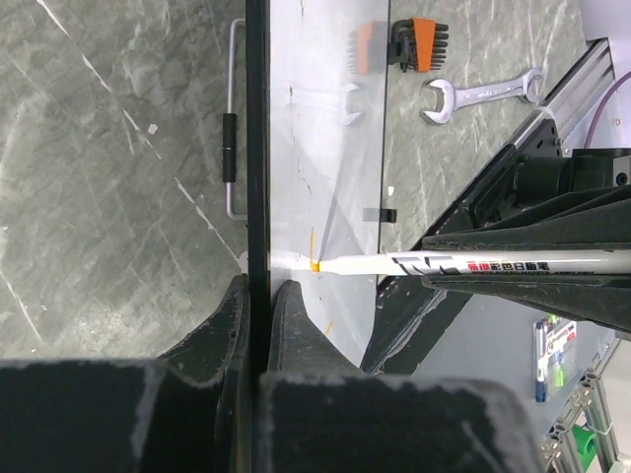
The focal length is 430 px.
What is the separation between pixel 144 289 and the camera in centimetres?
30.6

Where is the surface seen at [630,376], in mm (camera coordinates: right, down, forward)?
(622, 279, 875)

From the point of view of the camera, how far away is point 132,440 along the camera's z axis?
32mm

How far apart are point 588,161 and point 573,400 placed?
1.730 ft

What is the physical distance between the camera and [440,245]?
0.182m

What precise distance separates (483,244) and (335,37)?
113mm

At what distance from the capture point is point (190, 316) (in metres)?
0.331

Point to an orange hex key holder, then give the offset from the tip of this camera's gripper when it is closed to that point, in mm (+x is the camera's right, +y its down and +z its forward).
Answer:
(408,41), offset (105, -206, 266)

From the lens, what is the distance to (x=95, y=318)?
288mm

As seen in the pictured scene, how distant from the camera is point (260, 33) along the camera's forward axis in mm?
112

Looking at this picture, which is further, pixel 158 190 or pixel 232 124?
pixel 232 124

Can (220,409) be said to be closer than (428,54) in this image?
Yes

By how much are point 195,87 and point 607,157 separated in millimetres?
412

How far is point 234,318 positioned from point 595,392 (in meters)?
0.955

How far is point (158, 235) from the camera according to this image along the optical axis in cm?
30.7

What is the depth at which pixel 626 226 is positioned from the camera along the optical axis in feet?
0.478

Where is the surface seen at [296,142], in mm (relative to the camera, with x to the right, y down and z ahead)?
(-7, -32, 145)

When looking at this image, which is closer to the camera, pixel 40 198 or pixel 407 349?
pixel 40 198
